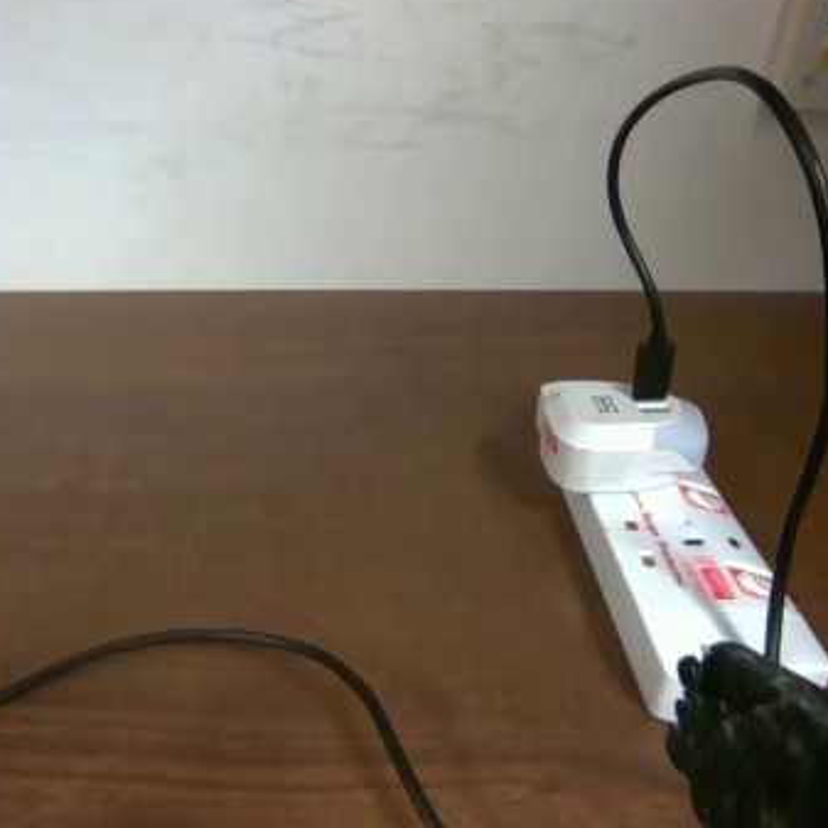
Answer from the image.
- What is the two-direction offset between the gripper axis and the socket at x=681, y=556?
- right: 14.7 cm; down: 12.8 cm
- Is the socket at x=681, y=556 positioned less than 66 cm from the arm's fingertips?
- yes
